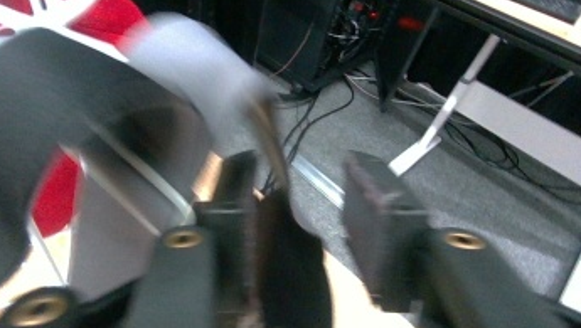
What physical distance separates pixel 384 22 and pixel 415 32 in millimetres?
497

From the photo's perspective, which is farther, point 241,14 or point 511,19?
point 241,14

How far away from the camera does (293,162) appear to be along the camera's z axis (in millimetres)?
1500

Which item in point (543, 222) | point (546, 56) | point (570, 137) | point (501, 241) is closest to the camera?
point (546, 56)

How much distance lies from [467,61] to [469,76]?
1.639ft

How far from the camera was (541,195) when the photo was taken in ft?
5.507

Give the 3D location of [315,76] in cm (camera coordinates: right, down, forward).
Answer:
(11.5, -41.1, 173.4)

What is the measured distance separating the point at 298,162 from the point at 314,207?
0.224 m

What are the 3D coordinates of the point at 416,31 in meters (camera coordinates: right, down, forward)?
(0.487, -0.517, 1.459)

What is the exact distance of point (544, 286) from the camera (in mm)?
1342

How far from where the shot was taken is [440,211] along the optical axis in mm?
1484

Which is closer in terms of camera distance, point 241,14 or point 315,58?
point 241,14

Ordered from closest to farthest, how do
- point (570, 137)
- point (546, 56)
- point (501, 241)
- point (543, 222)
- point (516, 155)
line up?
point (546, 56), point (570, 137), point (501, 241), point (543, 222), point (516, 155)

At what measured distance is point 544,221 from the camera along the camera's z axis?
1571 mm

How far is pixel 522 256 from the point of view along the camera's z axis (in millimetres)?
1414

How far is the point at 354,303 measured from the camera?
19.17 inches

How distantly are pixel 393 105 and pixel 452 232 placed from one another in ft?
6.432

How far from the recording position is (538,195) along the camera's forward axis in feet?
5.490

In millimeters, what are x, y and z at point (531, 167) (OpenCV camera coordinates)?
(1130, 16, 1802)

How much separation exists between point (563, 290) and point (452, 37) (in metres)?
1.201

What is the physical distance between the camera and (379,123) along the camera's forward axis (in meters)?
1.811

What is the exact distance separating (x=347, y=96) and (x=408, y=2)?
50.3 cm

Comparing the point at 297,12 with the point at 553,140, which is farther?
the point at 297,12
